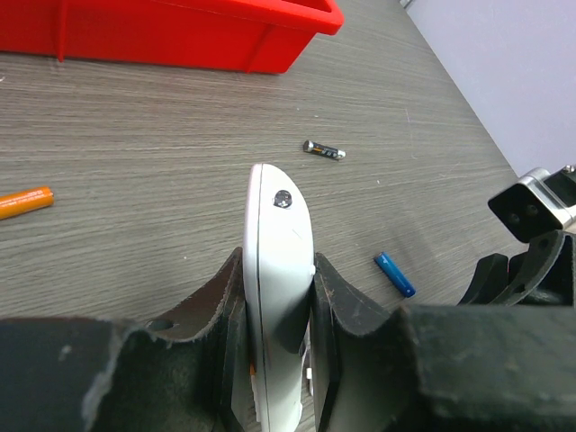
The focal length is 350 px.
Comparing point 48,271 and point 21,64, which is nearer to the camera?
point 48,271

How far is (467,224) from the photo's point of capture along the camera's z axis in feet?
1.354

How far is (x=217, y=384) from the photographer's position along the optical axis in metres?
0.074

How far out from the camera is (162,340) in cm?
4.2

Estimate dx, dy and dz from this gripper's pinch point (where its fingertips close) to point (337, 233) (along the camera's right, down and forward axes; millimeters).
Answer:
(43, -5, 139)

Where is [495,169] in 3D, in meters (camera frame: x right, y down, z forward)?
(0.321, -0.075, 0.545)

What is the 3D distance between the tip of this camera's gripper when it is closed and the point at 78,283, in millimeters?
105

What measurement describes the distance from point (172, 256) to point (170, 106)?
0.390 ft

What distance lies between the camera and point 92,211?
0.194 m

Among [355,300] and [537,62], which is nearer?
[355,300]

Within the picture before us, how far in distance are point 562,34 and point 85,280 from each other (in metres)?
0.711

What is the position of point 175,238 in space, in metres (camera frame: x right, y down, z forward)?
(-0.068, 0.013, 0.212)

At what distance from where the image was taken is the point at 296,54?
32.4 cm

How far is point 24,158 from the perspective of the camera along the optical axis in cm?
18.8

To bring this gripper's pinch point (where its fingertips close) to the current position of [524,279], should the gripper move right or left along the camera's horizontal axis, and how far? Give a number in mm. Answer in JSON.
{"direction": "right", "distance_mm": 130}

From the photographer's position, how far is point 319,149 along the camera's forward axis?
31.7 cm

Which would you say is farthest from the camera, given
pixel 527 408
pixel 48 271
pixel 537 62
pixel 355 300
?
pixel 537 62

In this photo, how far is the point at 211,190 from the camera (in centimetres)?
24.3

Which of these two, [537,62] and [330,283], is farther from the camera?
[537,62]

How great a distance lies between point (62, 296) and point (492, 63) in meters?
0.718

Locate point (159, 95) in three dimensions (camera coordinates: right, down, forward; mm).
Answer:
(-95, -90, 259)

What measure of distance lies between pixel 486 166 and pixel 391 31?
0.901 feet

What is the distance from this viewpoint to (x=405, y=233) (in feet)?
1.107

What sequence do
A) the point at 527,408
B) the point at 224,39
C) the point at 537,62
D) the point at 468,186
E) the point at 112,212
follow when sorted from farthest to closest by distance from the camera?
the point at 537,62 > the point at 468,186 > the point at 224,39 > the point at 112,212 > the point at 527,408

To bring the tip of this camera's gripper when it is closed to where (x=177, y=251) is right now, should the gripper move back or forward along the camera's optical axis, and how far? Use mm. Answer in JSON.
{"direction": "forward", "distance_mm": 60}

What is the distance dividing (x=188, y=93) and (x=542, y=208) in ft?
0.868

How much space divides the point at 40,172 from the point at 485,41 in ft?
2.329
